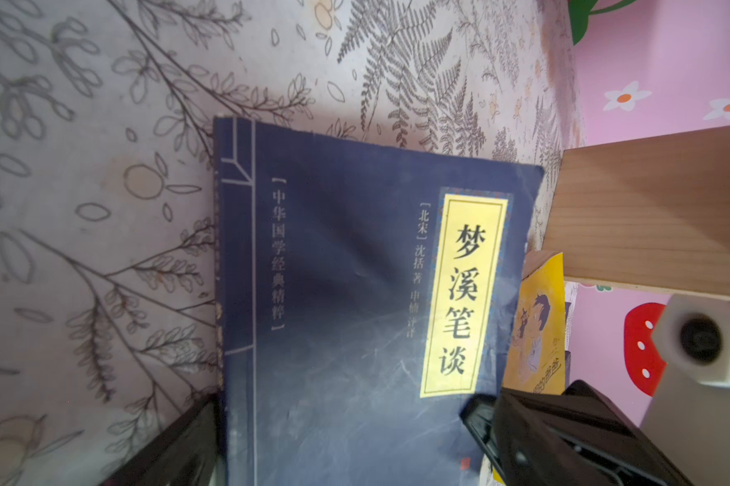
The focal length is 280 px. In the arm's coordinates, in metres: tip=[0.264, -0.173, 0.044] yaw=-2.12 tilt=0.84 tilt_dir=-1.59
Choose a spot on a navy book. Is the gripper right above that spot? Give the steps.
Navy book: at (338, 291)
Where the gripper would land: (320, 388)
Offset right in the picture ≈ 0.006 m
Offset up in the picture ≈ 0.036 m
Picture right, in the arm's axes = (cos(yaw), sin(yaw)) = (cos(-2.12), sin(-2.12)) = (-0.522, -0.853)
Picture up, in the arm's axes = (-sin(yaw), cos(yaw)) = (0.853, -0.522)
Move = offset right × picture right + offset up × picture up = 0.006 × (-0.522, -0.853) + 0.036 × (0.853, -0.522) = (0.028, -0.024) m
New position = tip + move = (0.264, -0.173) + (0.028, -0.024) = (0.292, -0.197) m
Length of the move = √(0.028² + (-0.024)²) = 0.037 m
Lined up (within 0.02 m)? 0.037 ≥ 0.02, so no
